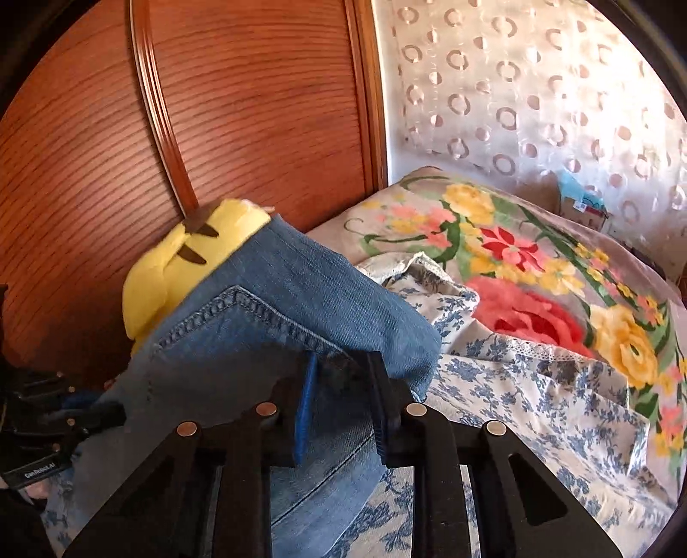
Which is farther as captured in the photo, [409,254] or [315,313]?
[409,254]

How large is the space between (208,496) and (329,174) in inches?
33.98

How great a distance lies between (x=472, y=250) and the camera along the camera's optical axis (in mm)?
642

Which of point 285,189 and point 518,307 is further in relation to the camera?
point 285,189

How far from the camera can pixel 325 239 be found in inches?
26.51

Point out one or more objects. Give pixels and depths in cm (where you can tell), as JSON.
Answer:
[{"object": "bright floral blanket", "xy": [528, 275], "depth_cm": 57.2}, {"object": "blue-flowered sheet", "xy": [537, 412]}, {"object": "bed", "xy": [558, 386]}]

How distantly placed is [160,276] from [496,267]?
2.423ft

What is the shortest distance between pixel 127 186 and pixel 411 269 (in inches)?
25.09

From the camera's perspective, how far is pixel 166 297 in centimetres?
38.6

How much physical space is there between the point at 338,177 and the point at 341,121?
194 millimetres

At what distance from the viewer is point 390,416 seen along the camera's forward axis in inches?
2.84

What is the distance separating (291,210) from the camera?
737mm

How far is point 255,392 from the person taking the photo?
10.3 cm

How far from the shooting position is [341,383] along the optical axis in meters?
0.100

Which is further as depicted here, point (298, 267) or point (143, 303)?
point (143, 303)

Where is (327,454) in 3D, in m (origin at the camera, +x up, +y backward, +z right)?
(-0.063, -0.091, -0.006)

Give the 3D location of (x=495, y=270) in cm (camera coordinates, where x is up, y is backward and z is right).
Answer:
(5.8, -58.6, 37.8)

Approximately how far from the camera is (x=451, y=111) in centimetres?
125.3
